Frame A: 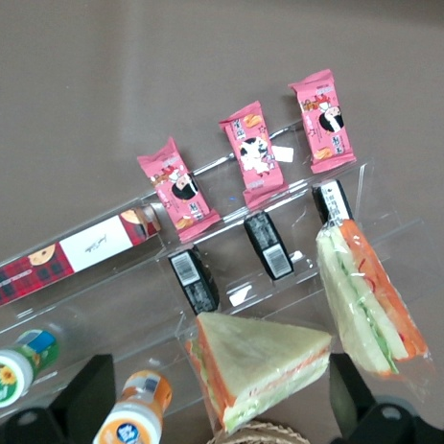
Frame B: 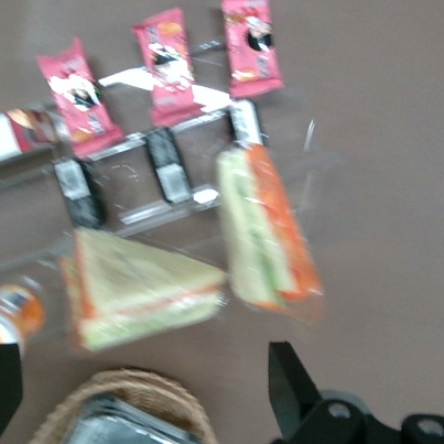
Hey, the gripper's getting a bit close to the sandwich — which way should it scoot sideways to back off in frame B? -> right
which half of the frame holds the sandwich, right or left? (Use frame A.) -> right
